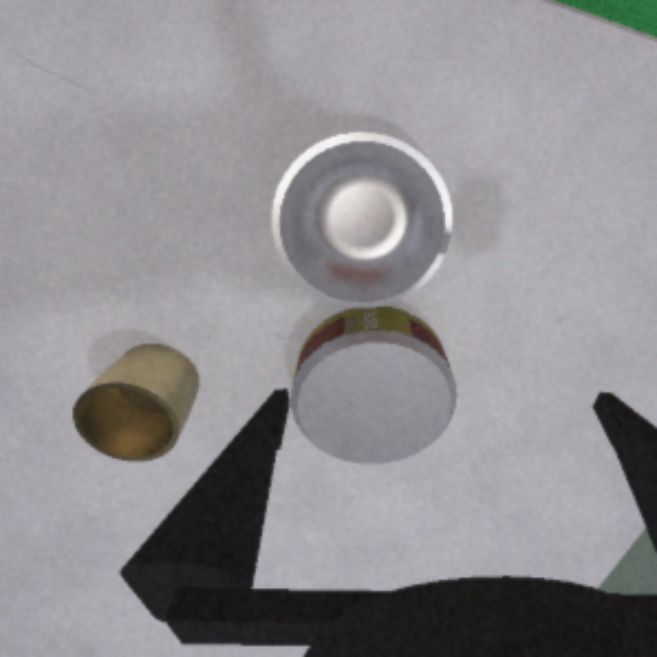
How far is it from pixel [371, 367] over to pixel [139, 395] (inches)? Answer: 5.4
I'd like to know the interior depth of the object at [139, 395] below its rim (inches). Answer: 1.2
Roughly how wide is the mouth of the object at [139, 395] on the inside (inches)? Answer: 1.7
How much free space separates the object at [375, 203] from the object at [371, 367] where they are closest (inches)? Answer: 0.3
